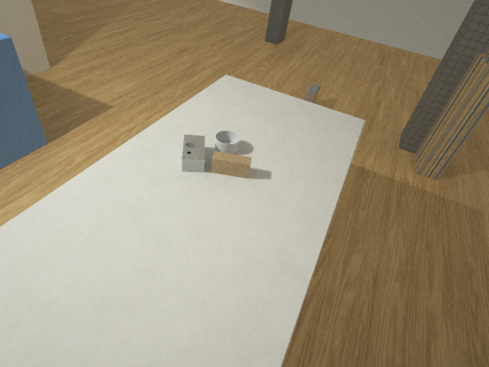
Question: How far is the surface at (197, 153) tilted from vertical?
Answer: ~89°

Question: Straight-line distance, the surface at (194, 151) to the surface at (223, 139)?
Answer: ~143 millimeters

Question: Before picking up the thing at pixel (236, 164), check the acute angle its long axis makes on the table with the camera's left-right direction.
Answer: ~6°

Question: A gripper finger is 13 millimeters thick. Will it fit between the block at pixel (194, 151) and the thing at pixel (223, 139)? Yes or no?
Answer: Yes

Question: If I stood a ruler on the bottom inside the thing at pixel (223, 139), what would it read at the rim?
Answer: ~31 millimeters

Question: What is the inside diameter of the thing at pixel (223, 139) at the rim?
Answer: ~65 millimeters

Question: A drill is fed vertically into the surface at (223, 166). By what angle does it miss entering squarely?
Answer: ~90°

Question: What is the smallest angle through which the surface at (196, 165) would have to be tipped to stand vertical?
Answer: ~0°

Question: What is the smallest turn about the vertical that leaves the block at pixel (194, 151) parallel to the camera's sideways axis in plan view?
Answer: ~85°

